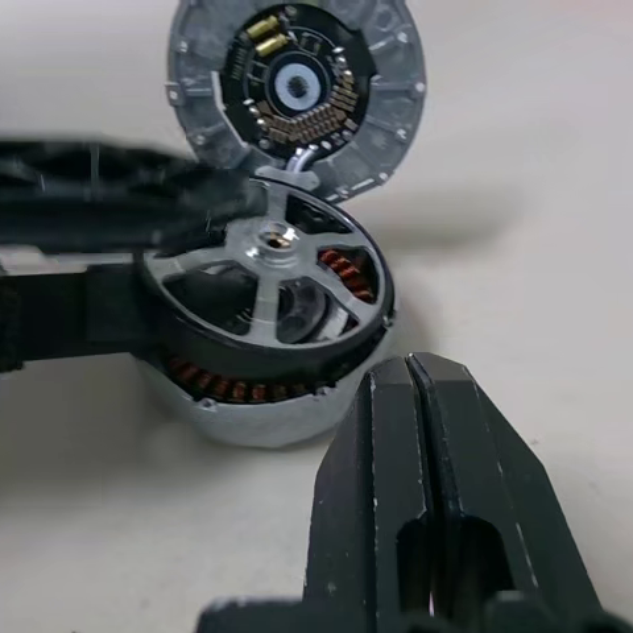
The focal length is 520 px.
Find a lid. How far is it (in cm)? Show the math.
Location: (294, 86)
Edges: (170, 100), (423, 100)
Apparent size = 423 - 170 = 253 px
Actual size ~ 8.9 cm
Distance from the camera = focal length * actual size / apparent size = 520 * 8.9 / 253 = 18.3 cm
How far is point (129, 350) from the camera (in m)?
0.149
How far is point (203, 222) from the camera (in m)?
0.118
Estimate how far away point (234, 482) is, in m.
0.163
